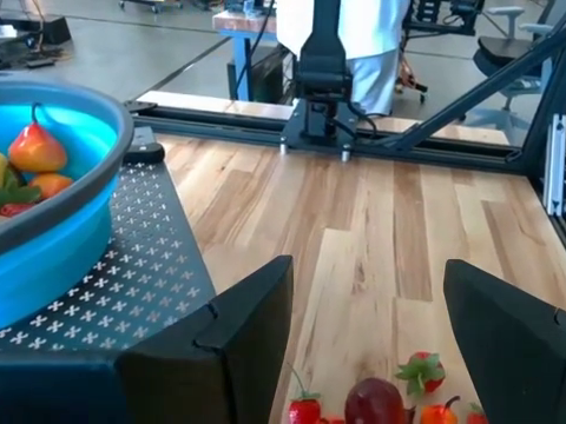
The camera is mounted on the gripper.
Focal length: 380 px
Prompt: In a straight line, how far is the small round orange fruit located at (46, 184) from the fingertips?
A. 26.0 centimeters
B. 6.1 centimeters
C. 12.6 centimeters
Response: A.

